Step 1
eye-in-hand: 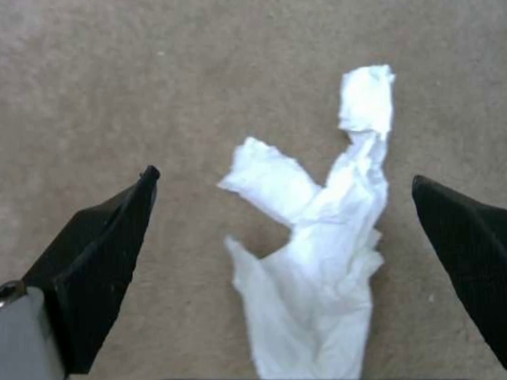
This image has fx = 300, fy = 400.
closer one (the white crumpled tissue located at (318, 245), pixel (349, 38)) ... white crumpled tissue located at (318, 245)
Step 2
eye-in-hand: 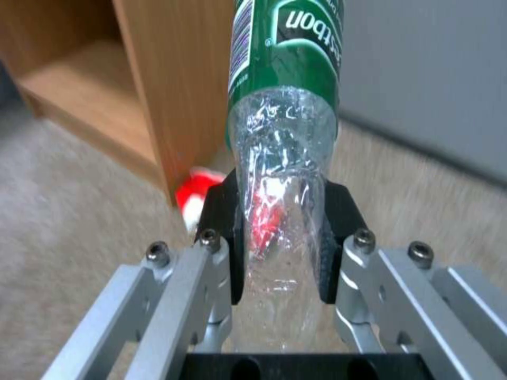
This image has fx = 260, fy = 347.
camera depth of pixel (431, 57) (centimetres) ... 39.7
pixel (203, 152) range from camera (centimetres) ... 44.6
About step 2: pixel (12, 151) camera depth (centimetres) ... 49.2
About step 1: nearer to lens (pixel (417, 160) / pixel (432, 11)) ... pixel (417, 160)
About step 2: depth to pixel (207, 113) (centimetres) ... 42.5
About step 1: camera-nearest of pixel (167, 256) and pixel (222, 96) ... pixel (167, 256)
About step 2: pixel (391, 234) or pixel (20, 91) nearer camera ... pixel (391, 234)
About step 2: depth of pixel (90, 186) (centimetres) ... 44.1
